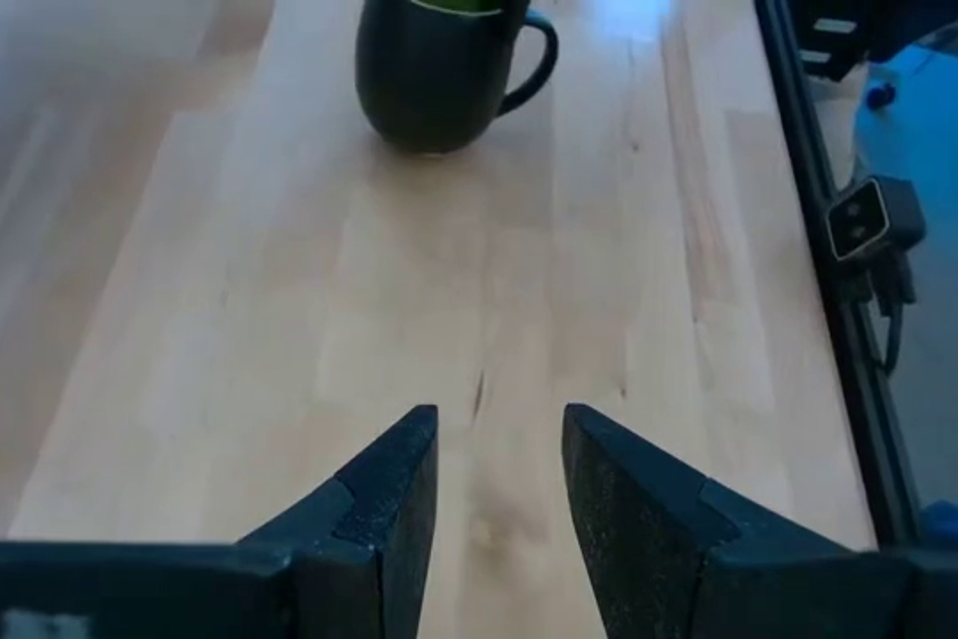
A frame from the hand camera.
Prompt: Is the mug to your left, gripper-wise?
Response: yep

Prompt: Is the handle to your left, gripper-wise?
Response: nope

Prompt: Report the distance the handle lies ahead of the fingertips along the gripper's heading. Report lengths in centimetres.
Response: 34.3

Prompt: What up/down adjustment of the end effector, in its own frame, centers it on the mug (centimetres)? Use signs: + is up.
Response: +9.4

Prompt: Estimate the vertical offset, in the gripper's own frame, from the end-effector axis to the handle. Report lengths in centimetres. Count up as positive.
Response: +7.7

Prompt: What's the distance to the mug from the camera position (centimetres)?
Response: 32.7

